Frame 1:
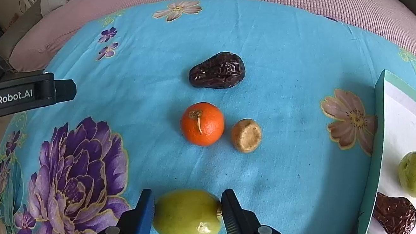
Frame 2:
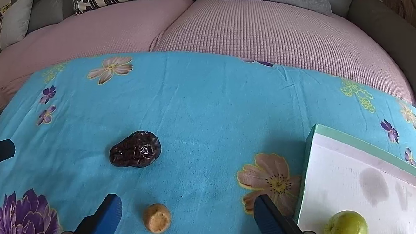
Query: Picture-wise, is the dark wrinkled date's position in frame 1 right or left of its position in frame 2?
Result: Right
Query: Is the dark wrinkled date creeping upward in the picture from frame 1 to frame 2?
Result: No
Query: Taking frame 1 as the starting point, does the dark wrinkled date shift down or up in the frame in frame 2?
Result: Down
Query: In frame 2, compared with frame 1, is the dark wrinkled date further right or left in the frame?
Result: Left
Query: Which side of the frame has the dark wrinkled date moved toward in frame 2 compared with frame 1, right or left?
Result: Left
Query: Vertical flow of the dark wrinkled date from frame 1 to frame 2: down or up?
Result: Down
